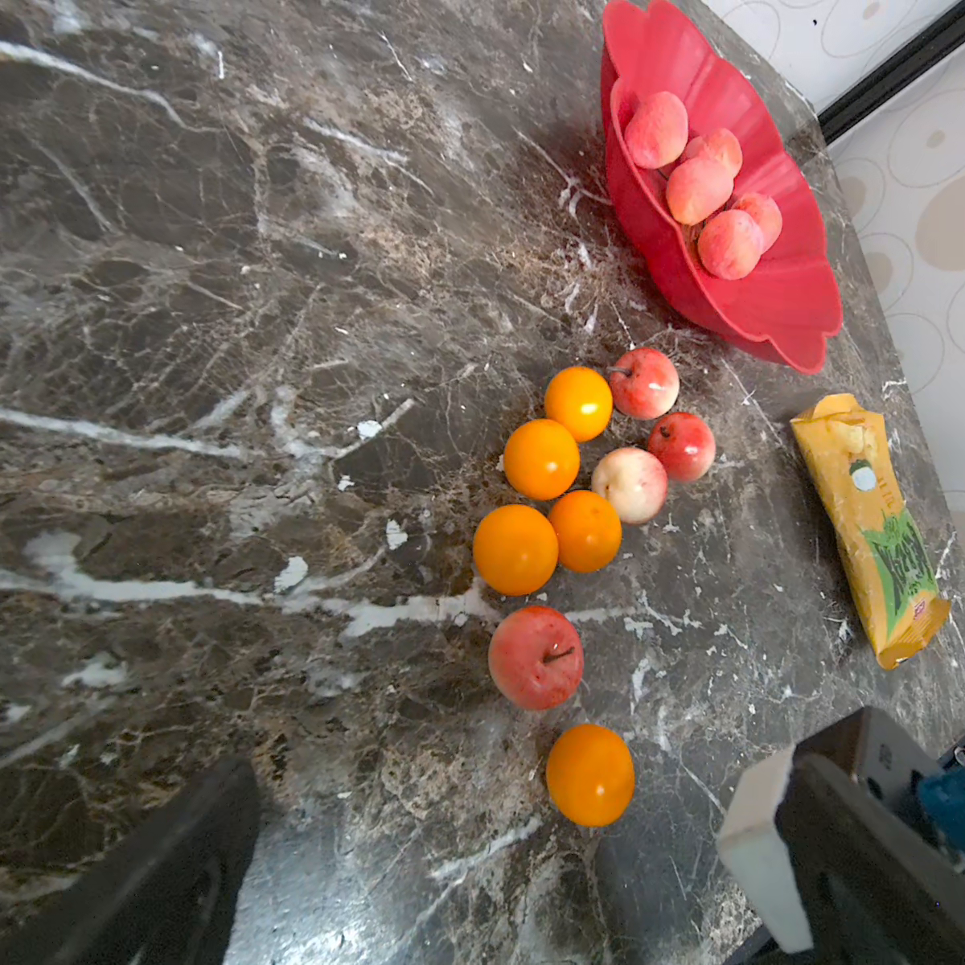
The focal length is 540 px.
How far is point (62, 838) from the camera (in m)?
0.131
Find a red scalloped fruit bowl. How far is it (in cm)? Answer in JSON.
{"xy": [775, 313], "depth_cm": 41.4}
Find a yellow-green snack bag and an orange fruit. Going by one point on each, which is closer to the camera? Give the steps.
Yellow-green snack bag: pixel (839, 433), depth ≈ 42.8 cm
Orange fruit: pixel (587, 758), depth ≈ 19.8 cm
Compare the depths: 19.8 < 42.8
Closer to the camera: orange fruit
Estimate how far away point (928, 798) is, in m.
0.114
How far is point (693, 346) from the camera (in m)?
0.368
